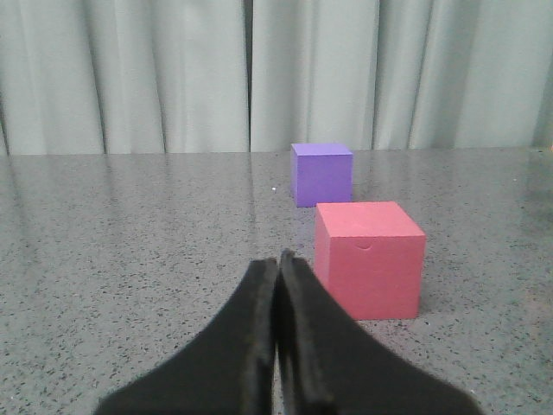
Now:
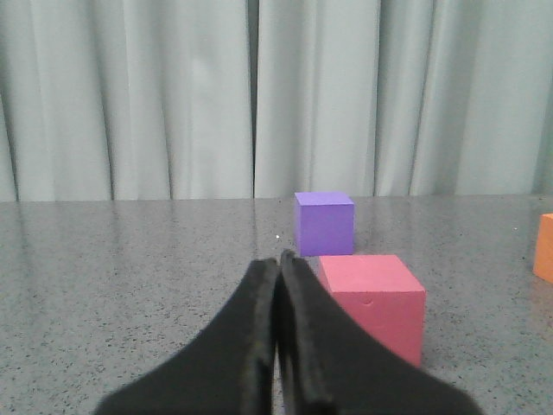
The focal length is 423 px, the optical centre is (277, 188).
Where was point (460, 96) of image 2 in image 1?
[464, 44]
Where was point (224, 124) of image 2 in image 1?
[218, 73]
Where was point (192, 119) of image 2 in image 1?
[184, 69]
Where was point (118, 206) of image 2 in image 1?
[111, 159]
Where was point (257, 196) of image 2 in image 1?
[254, 150]
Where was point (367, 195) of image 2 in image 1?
[366, 148]
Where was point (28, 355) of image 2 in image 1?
[21, 302]
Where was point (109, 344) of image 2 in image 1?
[104, 291]
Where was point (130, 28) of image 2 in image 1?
out of view
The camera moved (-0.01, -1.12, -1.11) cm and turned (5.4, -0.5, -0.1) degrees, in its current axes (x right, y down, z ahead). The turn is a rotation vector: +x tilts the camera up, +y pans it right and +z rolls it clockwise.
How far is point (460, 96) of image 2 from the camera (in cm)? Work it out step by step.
Match in image 1: (464, 44)
Lens distortion: small
Corrected for the turn = (464, 44) rotated by (-5.4, 0.5, 0.1) degrees = (464, 87)
Parallax in y = 87 - 96 = -9 px, too small to triangulate
Depth by eye ≈ 72.1 cm
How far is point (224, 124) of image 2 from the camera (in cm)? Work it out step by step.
Match in image 1: (218, 73)
Lens distortion: small
Corrected for the turn = (218, 73) rotated by (-5.4, 0.5, 0.1) degrees = (223, 115)
Parallax in y = 115 - 124 = -9 px, too small to triangulate
Depth by eye ≈ 70.7 cm
